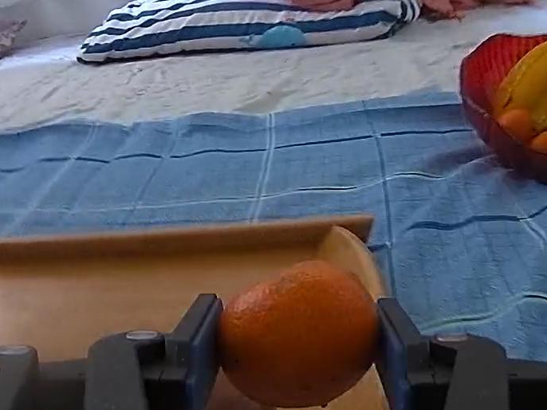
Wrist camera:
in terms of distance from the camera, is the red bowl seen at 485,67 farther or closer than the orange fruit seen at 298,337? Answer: farther
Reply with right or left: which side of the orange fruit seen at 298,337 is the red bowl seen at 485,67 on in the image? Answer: right
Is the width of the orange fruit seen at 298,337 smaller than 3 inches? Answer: yes
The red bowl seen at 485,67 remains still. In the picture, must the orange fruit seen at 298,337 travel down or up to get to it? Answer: up
